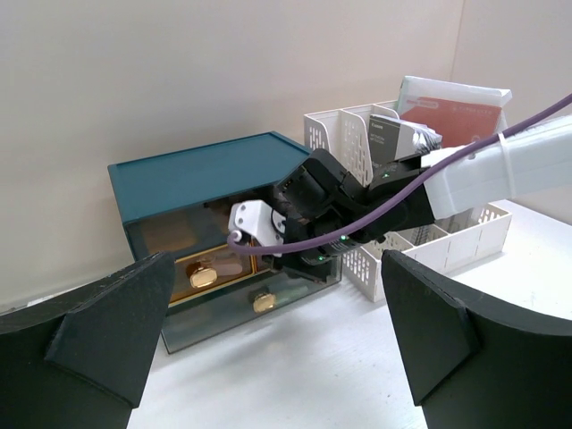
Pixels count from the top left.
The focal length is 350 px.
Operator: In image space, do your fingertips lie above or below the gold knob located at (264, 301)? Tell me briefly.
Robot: In the camera image, the fingertips are above the gold knob located at (264, 301).
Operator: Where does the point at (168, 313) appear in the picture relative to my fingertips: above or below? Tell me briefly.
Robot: The point at (168, 313) appears below the fingertips in the picture.
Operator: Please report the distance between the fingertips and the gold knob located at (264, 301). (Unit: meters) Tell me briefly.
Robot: It measures 0.450 m.
